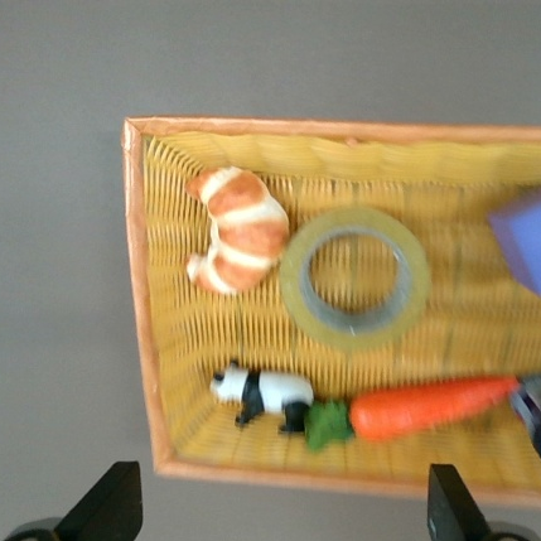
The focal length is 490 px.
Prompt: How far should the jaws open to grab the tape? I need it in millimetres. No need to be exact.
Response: 111 millimeters.

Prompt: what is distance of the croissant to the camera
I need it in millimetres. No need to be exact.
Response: 362 millimeters.

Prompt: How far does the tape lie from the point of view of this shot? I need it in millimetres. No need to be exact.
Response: 383 millimeters.

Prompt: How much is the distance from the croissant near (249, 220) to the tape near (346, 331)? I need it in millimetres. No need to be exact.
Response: 113 millimeters.

